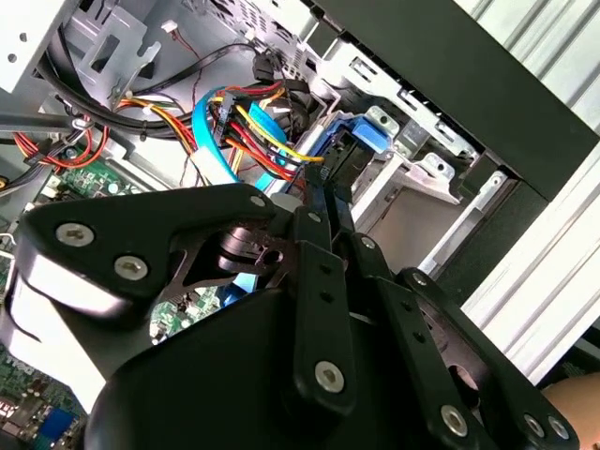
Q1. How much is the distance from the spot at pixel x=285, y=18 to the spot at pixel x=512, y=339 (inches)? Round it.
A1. It's about 16 in.

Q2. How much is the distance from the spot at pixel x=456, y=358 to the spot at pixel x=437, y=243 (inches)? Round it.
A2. It's about 3 in.

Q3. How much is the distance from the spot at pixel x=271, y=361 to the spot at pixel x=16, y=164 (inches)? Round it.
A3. It's about 14 in.

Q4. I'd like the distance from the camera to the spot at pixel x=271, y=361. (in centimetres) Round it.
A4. The spot at pixel x=271, y=361 sits about 7 cm away.

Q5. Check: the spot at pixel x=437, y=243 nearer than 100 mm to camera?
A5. no

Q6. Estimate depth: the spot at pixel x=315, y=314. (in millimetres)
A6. The depth is 76 mm.

